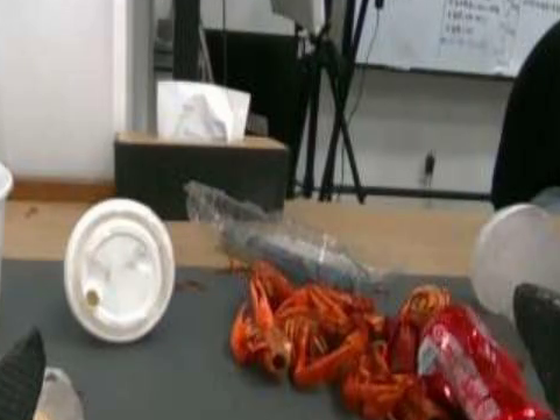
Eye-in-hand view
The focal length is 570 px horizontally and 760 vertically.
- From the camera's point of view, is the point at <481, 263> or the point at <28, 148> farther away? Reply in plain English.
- Out of the point at <28, 148> and the point at <481, 263>, the one further from the camera is the point at <28, 148>.
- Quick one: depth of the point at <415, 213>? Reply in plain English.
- The distance between the camera and the point at <415, 213> comes out to 89.5 cm.
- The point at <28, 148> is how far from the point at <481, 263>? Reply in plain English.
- From the point at <481, 263> to the point at <28, 148> it is 58.4 cm.
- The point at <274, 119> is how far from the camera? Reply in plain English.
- The point at <274, 119> sits 280.7 cm from the camera.
